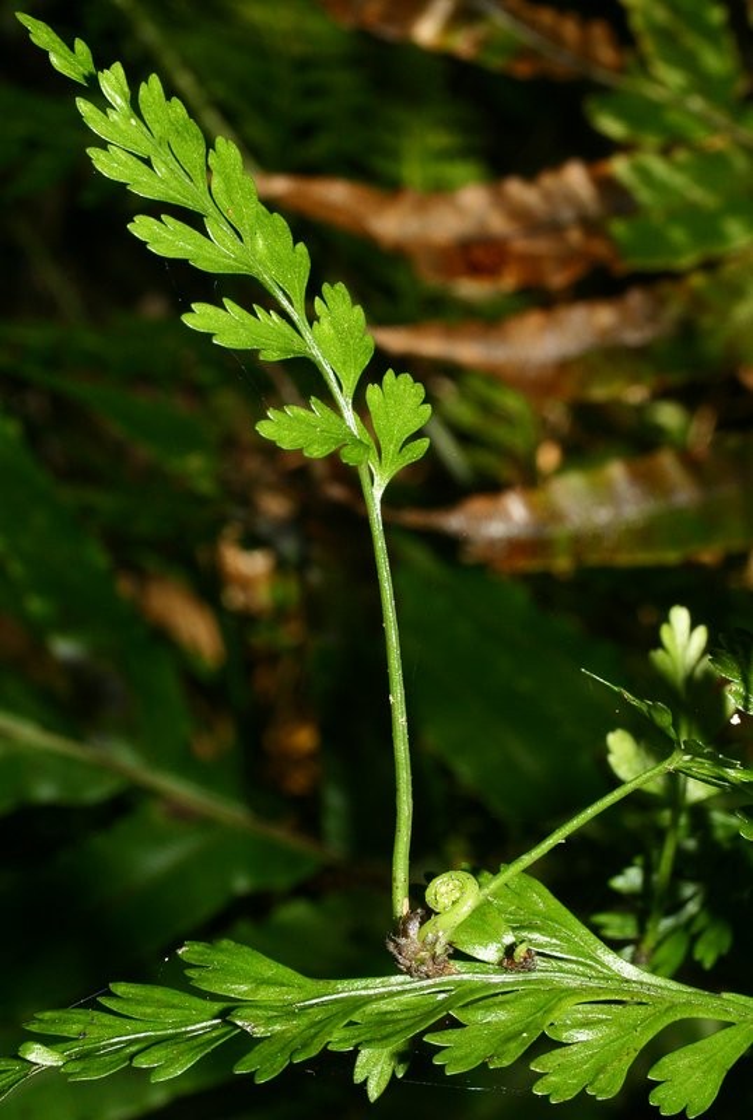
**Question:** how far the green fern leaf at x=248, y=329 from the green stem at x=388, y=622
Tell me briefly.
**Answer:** Approximately 2.7 centimetres.

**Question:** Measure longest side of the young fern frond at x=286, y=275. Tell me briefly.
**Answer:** Approximately 7.7 centimetres.

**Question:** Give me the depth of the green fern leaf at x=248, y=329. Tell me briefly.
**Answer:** 13.8 centimetres.

